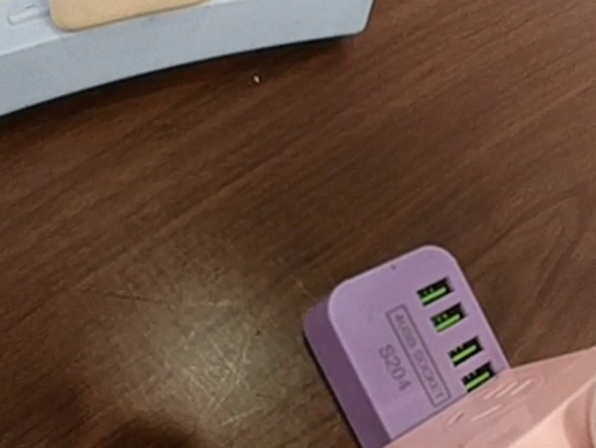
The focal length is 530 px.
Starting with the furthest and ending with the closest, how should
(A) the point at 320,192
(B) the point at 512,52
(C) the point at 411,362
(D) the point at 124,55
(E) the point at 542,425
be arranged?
(B) the point at 512,52 > (A) the point at 320,192 > (D) the point at 124,55 > (C) the point at 411,362 > (E) the point at 542,425

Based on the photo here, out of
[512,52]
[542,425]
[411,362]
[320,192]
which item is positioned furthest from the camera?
[512,52]

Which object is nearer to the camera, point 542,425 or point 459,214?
point 542,425

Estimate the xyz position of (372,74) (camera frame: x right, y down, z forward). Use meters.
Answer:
(0.032, -0.067, 0.228)

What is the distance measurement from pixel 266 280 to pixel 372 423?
62 mm

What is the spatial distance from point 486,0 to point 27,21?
235mm

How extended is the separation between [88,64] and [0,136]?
4.7cm

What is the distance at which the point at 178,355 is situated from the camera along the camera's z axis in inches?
6.60

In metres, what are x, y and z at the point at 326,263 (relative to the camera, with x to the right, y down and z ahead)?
(0.011, 0.014, 0.190)

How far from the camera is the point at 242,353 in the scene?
0.172 m

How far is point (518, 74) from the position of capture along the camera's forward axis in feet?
0.828

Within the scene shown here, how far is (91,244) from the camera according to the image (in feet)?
0.573

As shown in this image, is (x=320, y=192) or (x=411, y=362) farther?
(x=320, y=192)

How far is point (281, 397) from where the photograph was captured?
0.556ft

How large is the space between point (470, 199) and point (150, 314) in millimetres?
137

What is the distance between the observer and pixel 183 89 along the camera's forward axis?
0.204m

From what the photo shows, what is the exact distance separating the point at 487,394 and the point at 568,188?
140 millimetres

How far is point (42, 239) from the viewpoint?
0.171m

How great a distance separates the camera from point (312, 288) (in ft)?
0.610

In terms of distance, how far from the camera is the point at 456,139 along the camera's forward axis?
0.740 ft

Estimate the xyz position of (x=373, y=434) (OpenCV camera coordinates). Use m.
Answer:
(0.022, 0.065, 0.151)

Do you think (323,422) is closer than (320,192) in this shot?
Yes
